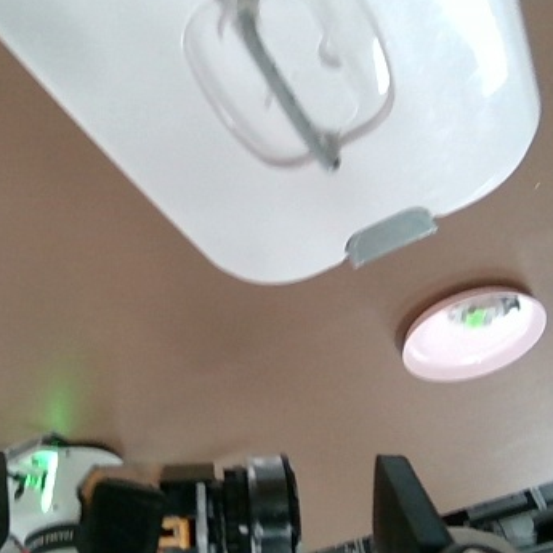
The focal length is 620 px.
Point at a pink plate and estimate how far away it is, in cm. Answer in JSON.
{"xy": [473, 334], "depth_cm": 79.8}
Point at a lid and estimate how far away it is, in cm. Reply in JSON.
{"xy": [247, 55], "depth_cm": 33.0}
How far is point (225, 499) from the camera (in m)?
0.282
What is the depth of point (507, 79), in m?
0.356
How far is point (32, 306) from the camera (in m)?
0.689
